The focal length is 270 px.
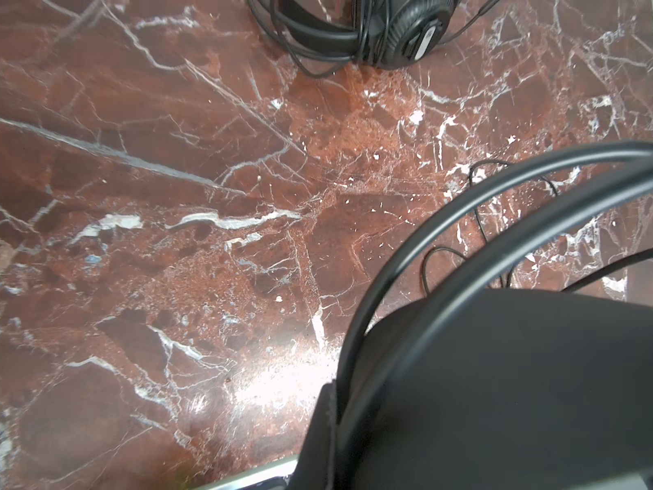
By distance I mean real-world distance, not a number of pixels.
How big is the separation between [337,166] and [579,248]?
0.41 meters

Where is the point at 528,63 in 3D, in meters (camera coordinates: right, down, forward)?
(0.310, -0.260, 0.396)

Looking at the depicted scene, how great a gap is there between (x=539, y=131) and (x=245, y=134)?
0.42 metres

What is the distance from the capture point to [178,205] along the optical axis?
27.5cm

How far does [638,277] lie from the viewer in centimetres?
43.5

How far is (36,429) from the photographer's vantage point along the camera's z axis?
0.24m

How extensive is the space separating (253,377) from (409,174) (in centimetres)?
27.8

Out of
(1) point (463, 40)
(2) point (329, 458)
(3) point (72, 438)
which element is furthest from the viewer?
(1) point (463, 40)

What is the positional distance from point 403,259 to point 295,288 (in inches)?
8.68

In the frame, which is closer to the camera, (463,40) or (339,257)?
(339,257)

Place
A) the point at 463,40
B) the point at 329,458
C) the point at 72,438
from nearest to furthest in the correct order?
1. the point at 329,458
2. the point at 72,438
3. the point at 463,40

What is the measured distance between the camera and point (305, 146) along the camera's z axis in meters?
0.31

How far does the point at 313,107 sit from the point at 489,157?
0.821 ft

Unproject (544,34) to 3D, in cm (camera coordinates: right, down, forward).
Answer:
(34.7, -31.2, 40.8)

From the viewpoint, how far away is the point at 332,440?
0.227ft

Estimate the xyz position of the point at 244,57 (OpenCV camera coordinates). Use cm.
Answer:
(-8.5, -18.5, 29.7)

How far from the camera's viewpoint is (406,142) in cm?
33.8

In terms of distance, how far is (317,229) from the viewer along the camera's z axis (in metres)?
0.30

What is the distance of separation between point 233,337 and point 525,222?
0.28 meters

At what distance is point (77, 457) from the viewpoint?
24.8 cm

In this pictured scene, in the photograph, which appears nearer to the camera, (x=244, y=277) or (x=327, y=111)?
(x=244, y=277)

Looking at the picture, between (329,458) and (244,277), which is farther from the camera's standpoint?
(244,277)

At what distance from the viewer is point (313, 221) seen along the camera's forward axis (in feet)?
1.00
